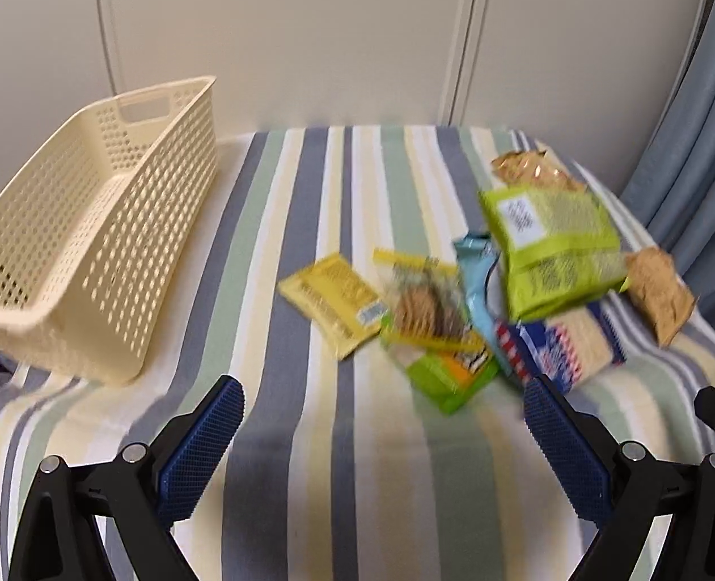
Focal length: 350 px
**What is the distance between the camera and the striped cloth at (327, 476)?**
13.9 centimeters

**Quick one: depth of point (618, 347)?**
19.6 centimeters

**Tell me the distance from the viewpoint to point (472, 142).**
40.1 centimeters

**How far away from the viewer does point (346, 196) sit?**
32.4 centimeters

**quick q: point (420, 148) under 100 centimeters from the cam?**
yep

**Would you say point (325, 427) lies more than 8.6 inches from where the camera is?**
nope

